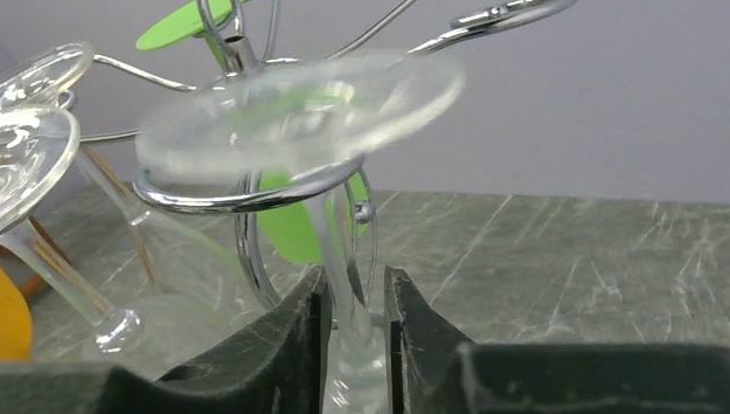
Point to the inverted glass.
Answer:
(301, 114)

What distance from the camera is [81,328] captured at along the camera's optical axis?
62.6 cm

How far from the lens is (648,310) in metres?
0.446

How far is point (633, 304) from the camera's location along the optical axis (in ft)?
1.497

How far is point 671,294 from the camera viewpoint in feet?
1.489

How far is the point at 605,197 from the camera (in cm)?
58.0

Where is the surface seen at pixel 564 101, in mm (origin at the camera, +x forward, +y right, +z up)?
(532, 212, 112)

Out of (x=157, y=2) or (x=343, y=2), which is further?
(x=157, y=2)

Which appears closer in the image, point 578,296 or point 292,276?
point 578,296

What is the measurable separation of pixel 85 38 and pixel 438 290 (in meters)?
0.633

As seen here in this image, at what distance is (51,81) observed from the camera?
0.753ft

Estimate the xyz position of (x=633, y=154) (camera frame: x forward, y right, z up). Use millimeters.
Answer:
(539, 291, 56)

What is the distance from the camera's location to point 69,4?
2.374ft

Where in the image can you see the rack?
(238, 199)

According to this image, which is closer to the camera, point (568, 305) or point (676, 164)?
point (568, 305)

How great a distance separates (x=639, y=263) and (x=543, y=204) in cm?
13.5

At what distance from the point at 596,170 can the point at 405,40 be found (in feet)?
0.851

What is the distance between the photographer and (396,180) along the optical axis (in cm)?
69.0

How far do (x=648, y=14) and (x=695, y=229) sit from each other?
0.726 feet
